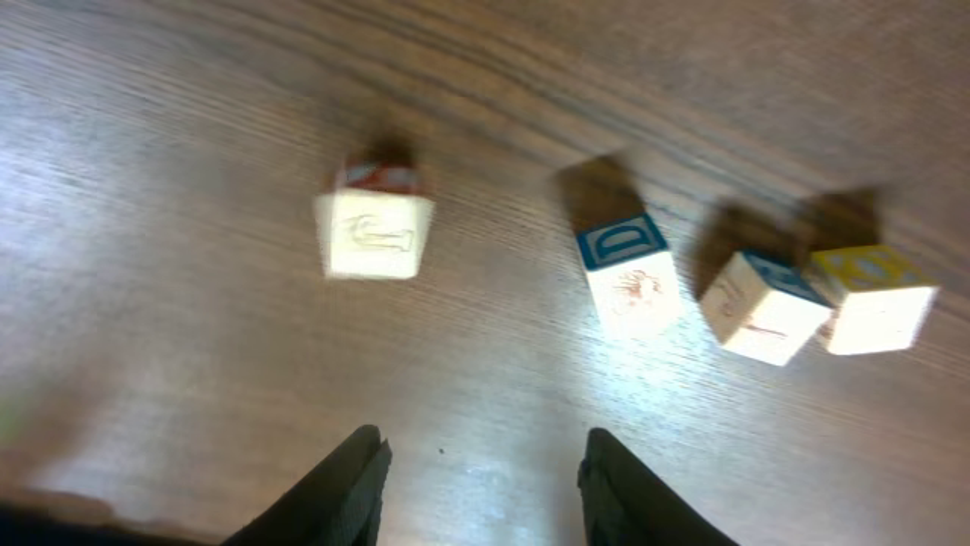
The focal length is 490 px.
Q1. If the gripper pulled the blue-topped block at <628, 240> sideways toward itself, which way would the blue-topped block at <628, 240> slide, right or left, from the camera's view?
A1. left

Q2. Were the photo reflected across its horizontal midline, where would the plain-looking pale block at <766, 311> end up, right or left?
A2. right

